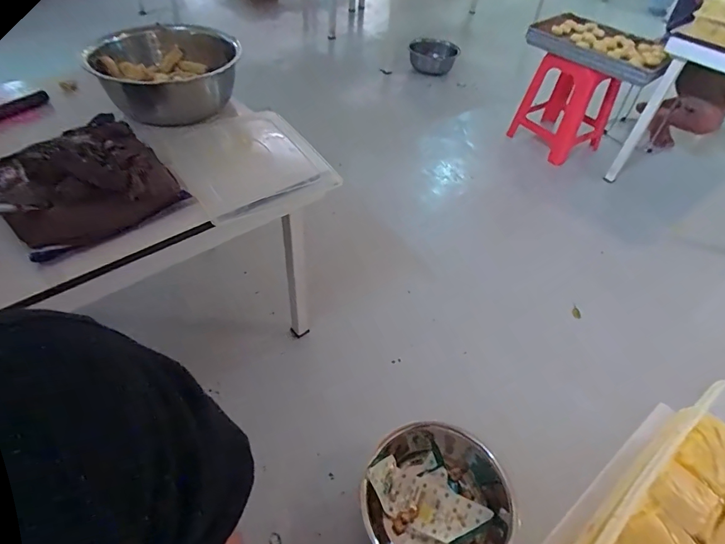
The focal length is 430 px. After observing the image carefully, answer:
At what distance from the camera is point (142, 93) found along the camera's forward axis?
0.910 meters

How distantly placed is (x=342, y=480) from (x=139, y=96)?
3.361 feet

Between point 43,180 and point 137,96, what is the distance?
0.867ft

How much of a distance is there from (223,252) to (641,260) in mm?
1770

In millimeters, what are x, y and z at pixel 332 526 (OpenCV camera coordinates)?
(-72, 618, 1056)

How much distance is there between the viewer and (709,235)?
6.526 feet

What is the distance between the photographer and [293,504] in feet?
3.512

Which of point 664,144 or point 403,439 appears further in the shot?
point 664,144

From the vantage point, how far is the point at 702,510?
0.401 meters

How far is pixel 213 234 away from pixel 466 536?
89.1 centimetres

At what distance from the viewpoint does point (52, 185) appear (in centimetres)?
78.7

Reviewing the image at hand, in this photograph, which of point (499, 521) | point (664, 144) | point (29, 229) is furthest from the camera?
point (664, 144)

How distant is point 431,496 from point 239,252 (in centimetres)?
97.6

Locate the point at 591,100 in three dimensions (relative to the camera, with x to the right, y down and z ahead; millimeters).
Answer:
(1133, -848, 2152)

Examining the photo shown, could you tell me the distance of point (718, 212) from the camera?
2016 millimetres

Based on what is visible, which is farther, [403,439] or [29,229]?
[403,439]

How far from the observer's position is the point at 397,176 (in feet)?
6.335

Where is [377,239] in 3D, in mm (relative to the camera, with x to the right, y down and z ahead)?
(63, -134, 1815)

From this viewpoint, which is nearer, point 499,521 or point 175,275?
point 499,521

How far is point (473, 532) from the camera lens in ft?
3.360

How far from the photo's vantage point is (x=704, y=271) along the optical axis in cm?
189.2

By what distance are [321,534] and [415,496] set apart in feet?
0.811

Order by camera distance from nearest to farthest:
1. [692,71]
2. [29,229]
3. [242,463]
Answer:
[242,463] → [29,229] → [692,71]
